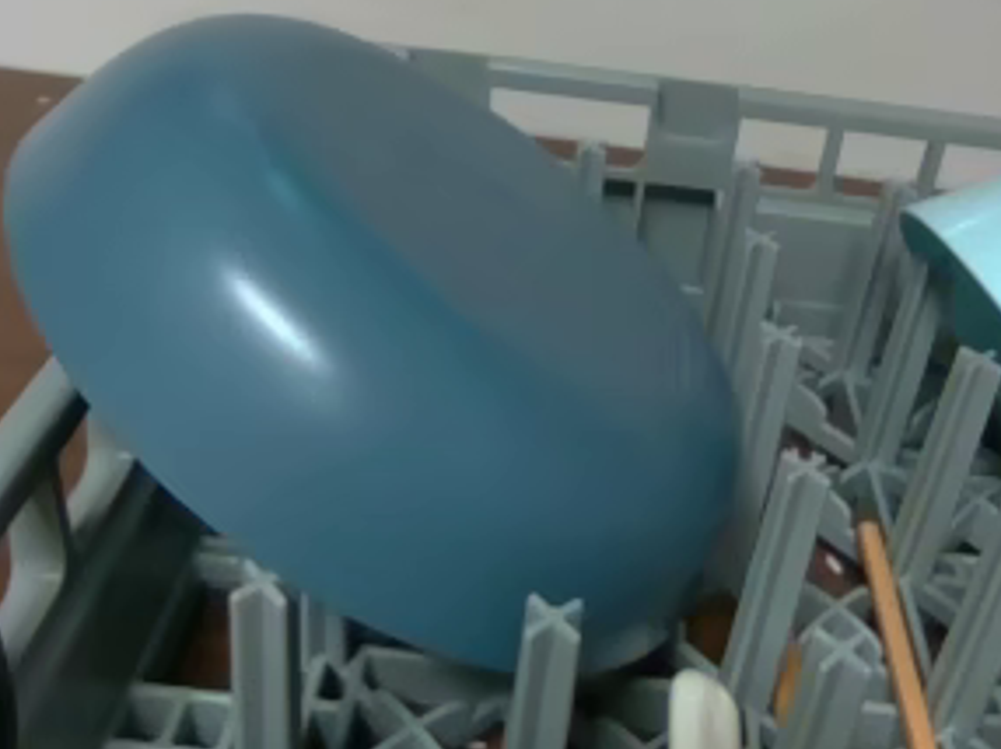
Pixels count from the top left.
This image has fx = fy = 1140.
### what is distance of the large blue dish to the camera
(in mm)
211 millimeters.

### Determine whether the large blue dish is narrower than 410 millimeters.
Yes.

